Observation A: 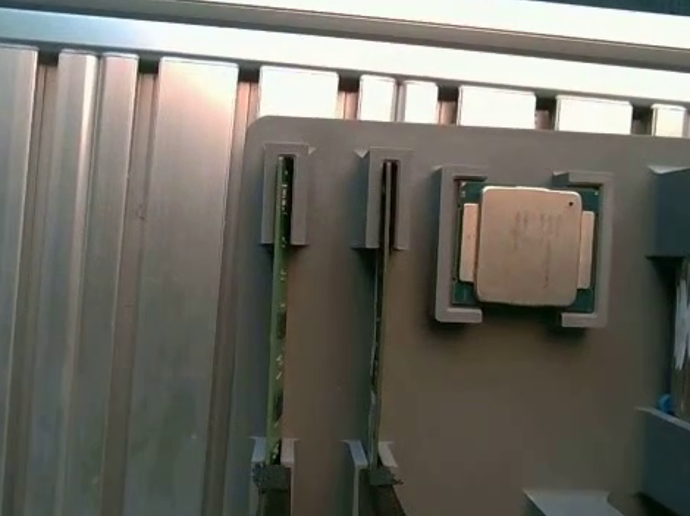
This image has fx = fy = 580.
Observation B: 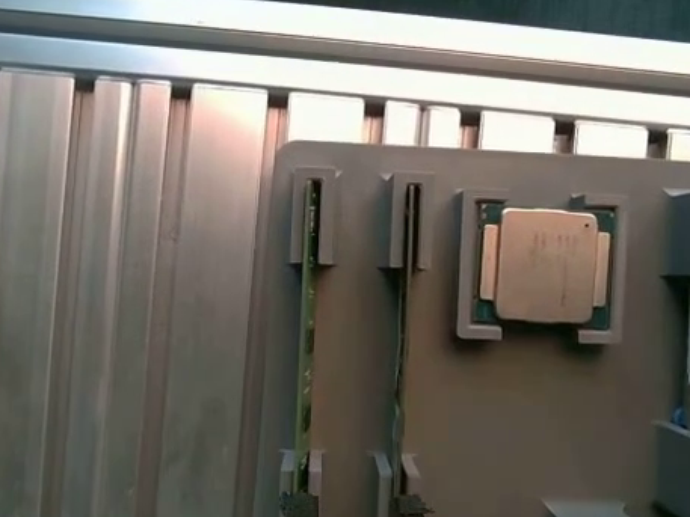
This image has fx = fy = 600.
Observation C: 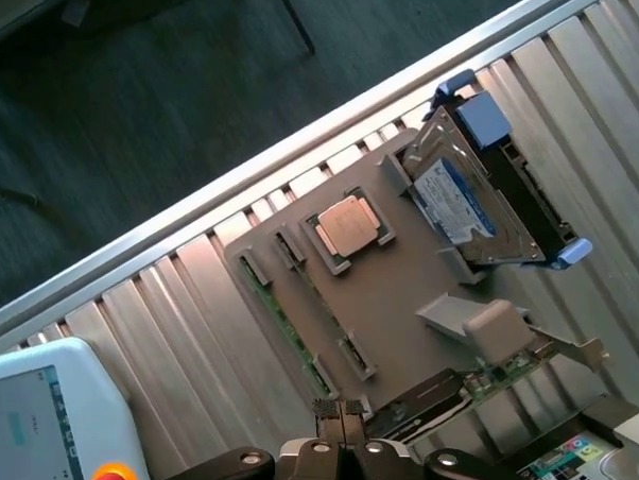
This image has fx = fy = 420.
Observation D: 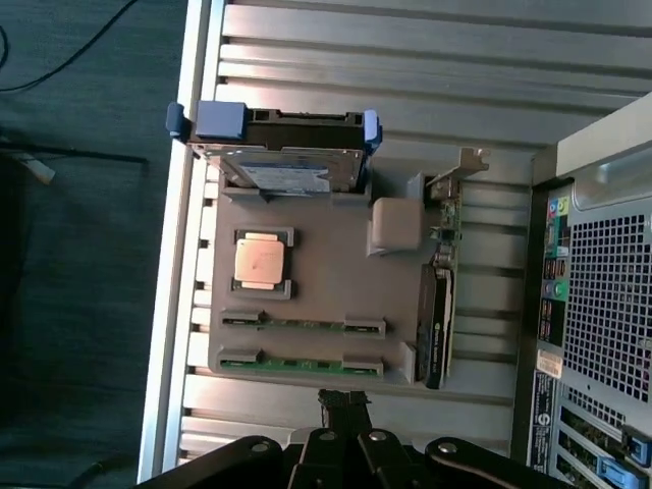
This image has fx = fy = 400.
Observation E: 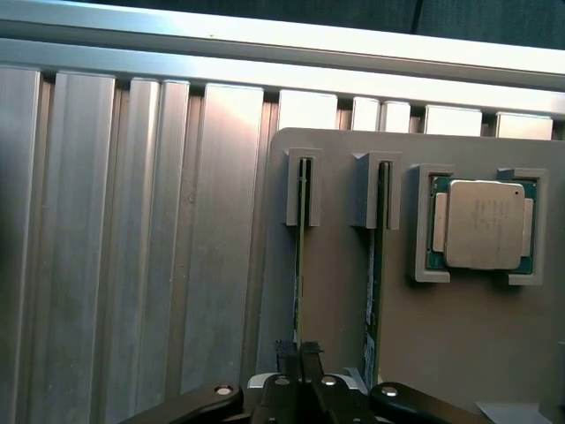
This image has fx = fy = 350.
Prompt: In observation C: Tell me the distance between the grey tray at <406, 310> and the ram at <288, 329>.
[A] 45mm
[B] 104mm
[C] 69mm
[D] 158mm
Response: B

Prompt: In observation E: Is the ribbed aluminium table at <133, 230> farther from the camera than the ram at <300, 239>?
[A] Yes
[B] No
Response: A

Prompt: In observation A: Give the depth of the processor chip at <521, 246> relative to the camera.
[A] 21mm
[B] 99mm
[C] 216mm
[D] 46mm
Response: C

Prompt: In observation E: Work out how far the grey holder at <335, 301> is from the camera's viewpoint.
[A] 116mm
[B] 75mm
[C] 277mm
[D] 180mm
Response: D

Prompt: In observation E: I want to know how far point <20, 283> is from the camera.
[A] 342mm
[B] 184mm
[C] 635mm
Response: B

